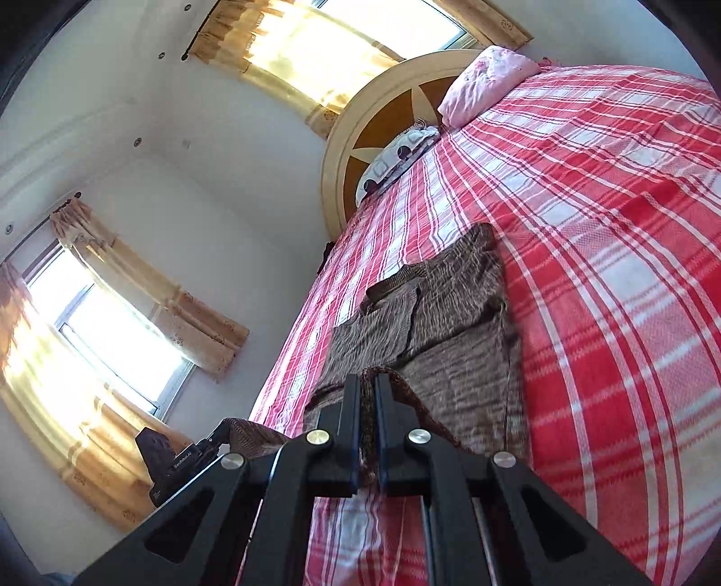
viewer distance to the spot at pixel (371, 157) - 1.61 m
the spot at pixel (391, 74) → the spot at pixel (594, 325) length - 1.74 m
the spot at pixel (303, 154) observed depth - 1.74 m
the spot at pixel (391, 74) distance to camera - 1.19 m
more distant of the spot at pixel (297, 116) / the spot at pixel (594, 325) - The spot at pixel (297, 116)
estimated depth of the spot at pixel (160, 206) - 1.70 m
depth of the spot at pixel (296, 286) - 2.27 m
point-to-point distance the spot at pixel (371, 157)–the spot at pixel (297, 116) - 0.63 m
